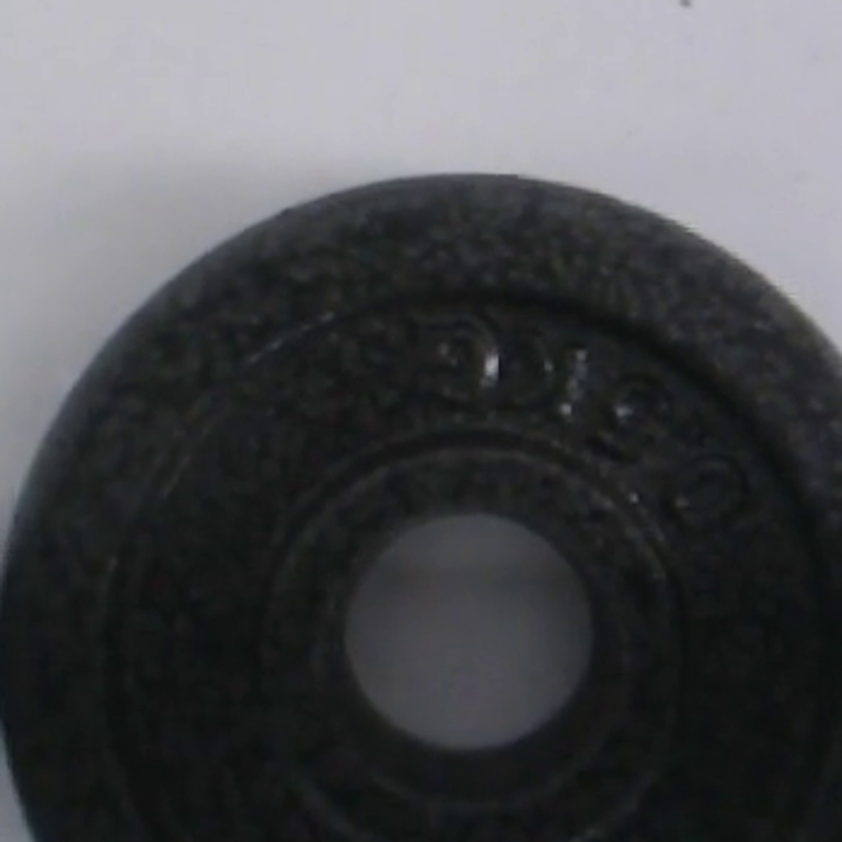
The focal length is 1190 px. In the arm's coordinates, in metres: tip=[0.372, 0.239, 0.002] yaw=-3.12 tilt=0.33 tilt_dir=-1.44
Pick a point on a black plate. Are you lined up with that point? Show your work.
Black plate: pixel (468, 589)
Where the gripper would land: (451, 631)
Offset right in the picture ~ 0.002 m
Offset up in the picture ~ 0.005 m
Picture right, in the arm's axes = (cos(yaw), sin(yaw)) = (cos(-3.12), sin(-3.12)) = (-1.000, -0.022)
Picture up, in the arm's axes = (-sin(yaw), cos(yaw)) = (0.022, -1.000)
Move = offset right * picture right + offset up * picture up = 0.002 * (-1.000, -0.022) + 0.005 * (0.022, -1.000) = (-0.002, -0.005) m
New position = tip + move = (0.372, 0.239) + (-0.002, -0.005) = (0.370, 0.234) m
Distance to move = sqrt((-0.002)**2 + (-0.005)**2) = 0.005 m
Lined up (within 0.02 m)? 0.005 < 0.02, so yes
